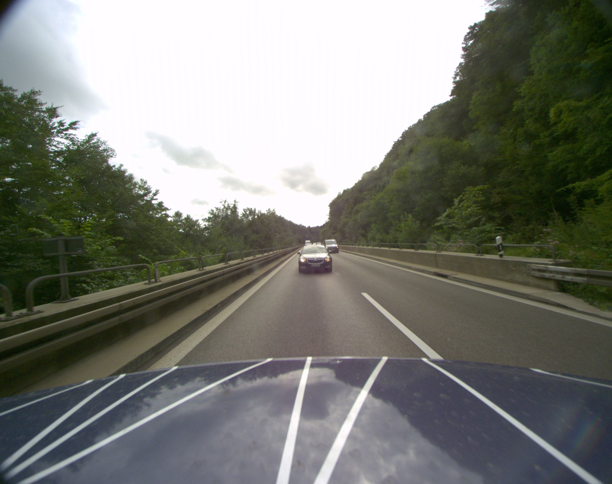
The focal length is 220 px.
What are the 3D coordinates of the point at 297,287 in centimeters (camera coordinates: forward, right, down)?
(841, -31, 173)

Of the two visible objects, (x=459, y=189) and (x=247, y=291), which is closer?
(x=247, y=291)

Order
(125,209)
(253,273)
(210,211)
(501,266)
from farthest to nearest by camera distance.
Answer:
(210,211) > (125,209) > (253,273) > (501,266)

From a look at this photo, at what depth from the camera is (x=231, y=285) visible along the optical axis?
27.5 feet

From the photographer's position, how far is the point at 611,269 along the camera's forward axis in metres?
5.07

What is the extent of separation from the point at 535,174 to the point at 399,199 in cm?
1344

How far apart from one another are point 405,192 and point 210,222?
3154 cm

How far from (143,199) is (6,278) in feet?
34.6

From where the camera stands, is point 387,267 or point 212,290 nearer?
point 212,290

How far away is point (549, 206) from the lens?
1483cm

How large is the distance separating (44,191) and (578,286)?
18719mm

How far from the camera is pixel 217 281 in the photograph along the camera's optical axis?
6.97 m

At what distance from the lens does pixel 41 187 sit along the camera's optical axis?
10454 mm

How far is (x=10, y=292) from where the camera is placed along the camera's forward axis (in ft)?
23.2

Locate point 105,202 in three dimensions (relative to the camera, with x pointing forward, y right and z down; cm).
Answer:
(1596, -1401, -276)

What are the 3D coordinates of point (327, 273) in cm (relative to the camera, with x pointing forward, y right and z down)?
(1176, 112, 169)

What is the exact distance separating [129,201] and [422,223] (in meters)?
26.4

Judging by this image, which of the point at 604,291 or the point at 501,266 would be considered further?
the point at 501,266

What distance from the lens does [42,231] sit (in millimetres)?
8038

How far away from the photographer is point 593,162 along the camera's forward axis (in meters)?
12.5

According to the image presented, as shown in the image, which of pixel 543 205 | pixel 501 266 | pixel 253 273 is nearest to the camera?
pixel 501 266

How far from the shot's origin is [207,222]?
40.6 meters

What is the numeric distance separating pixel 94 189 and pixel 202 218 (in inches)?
1003
